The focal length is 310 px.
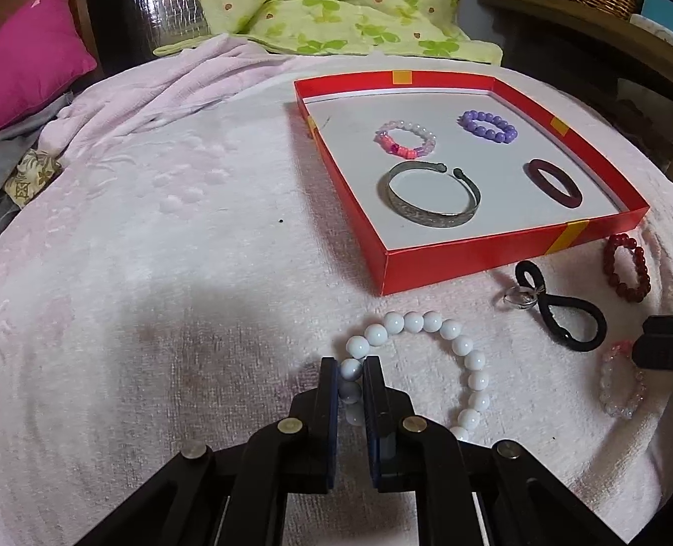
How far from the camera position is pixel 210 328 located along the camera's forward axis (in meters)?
0.142

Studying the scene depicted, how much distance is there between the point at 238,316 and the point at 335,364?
0.197 ft

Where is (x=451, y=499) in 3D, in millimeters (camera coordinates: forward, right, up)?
(48, 24, -47)

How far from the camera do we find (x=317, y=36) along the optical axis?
0.542 meters

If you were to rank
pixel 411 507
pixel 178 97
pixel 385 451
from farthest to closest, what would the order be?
pixel 178 97 → pixel 411 507 → pixel 385 451

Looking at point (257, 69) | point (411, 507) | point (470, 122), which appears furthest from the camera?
point (257, 69)

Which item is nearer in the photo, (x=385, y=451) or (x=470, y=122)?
(x=385, y=451)

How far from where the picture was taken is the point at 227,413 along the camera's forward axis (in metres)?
0.116

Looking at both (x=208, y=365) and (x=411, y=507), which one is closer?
(x=411, y=507)

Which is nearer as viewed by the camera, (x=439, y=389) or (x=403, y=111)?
(x=439, y=389)

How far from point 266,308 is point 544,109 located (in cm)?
35.2

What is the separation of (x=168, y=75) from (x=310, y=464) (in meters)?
0.528

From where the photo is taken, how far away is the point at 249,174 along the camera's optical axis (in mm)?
226

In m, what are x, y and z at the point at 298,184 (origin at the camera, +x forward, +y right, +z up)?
(0.215, -0.027, 0.064)

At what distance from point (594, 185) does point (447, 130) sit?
157 mm

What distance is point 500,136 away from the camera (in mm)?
230

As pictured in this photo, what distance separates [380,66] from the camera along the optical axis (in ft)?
1.403

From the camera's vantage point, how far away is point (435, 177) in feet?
0.655

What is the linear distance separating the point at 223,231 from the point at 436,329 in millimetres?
139

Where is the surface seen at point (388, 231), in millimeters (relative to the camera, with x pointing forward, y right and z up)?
(171, 29, 24)

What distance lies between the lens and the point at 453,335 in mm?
133

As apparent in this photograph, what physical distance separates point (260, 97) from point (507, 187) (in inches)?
12.89

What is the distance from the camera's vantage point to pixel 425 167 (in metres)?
0.205
